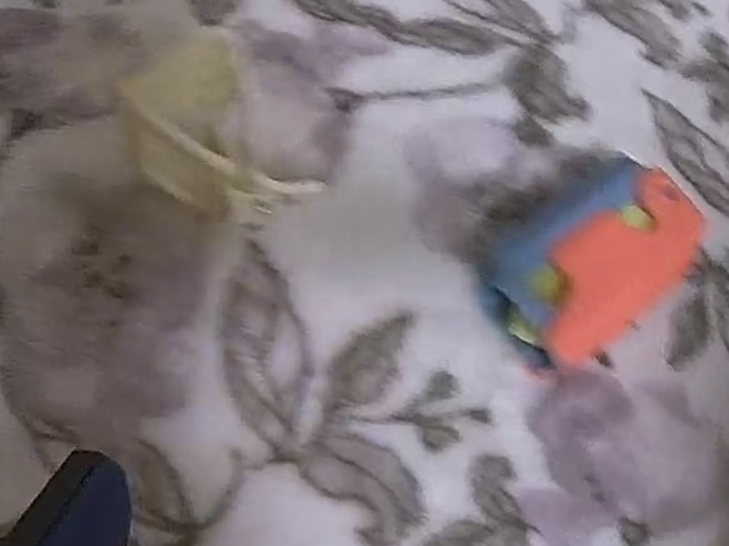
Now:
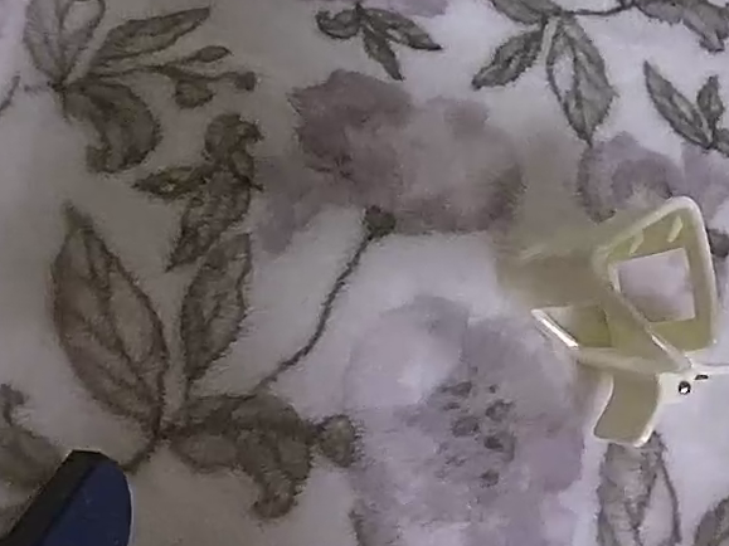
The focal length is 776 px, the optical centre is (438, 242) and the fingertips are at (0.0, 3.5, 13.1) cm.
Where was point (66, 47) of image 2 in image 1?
out of view
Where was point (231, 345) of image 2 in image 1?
out of view
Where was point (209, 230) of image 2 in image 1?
out of view
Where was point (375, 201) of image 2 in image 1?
[22, 105]
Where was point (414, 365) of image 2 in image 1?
[48, 232]
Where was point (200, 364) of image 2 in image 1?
out of view
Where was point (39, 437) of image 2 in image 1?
out of view
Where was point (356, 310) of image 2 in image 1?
[2, 193]
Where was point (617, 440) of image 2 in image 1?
[234, 281]
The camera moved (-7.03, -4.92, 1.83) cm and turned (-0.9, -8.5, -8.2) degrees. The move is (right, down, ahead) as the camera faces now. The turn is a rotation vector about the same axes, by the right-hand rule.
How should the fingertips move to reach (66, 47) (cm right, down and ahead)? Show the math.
Same point in image 1: out of view, so can't triangulate
Depth by eye ≈ 20.5 cm
Right of the camera ≈ -11.0 cm
Down from the camera ≈ -5.8 cm
From the fingertips = (right, down, depth) - fingertips = (-11.0, -5.8, 20.5) - (0.0, 3.5, 13.1) = (-11.0, -9.3, 7.4) cm
Between the fingers? no
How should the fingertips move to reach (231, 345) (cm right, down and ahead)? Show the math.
Same point in image 1: out of view, so can't triangulate
Depth by eye ≈ 18.3 cm
Right of the camera = (x - centre x) × depth / focal length = (231 - 438) × 18.3 / 776 = -4.9 cm
Down from the camera = (y - centre y) × depth / focal length = (345 - 242) × 18.3 / 776 = 2.4 cm
From the fingertips = (right, down, depth) - fingertips = (-4.9, 2.4, 18.3) - (0.0, 3.5, 13.1) = (-4.9, -1.1, 5.2) cm
Between the fingers? no
